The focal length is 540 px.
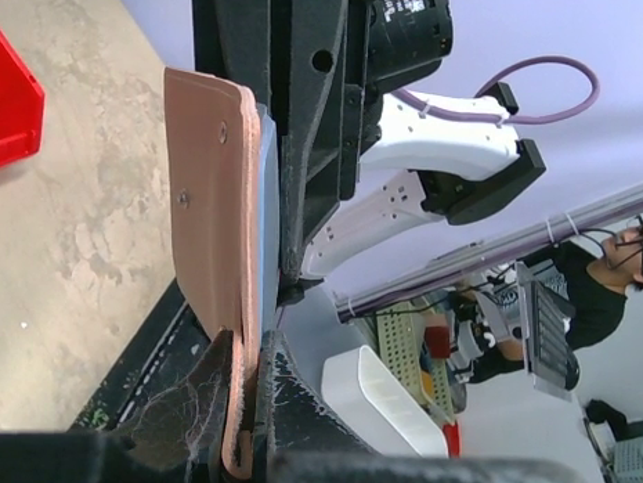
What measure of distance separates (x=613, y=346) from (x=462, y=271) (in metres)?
2.475

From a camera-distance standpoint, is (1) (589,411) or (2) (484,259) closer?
(2) (484,259)

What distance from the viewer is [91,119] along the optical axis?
67.1 cm

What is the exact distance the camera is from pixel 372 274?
107.9cm

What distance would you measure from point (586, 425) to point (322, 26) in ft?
11.614

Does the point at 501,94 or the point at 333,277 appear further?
the point at 333,277

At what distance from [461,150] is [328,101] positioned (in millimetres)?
266

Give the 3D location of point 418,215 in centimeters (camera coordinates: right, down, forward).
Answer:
(10.5, -2.8, 59.8)

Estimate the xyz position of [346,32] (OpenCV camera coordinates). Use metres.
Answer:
(0.010, -0.085, 0.223)

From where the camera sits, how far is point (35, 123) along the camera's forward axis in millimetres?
515

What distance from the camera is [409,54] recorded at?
29.6cm

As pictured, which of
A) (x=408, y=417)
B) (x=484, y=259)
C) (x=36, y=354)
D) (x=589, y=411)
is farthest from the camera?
(x=589, y=411)

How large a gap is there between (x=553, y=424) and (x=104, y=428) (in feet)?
10.506

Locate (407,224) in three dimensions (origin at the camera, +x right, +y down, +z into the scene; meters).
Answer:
(0.096, -0.019, 0.619)

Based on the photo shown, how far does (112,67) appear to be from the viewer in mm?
753

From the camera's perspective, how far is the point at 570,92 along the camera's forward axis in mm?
846

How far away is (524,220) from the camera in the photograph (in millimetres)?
966

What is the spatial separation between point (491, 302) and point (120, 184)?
0.723 meters

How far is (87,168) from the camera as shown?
2.076 ft

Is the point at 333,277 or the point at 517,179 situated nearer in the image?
the point at 517,179

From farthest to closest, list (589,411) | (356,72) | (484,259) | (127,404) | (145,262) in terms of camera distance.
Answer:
1. (589,411)
2. (484,259)
3. (145,262)
4. (127,404)
5. (356,72)

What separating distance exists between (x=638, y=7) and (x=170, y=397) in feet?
2.943

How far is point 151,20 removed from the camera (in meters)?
0.889
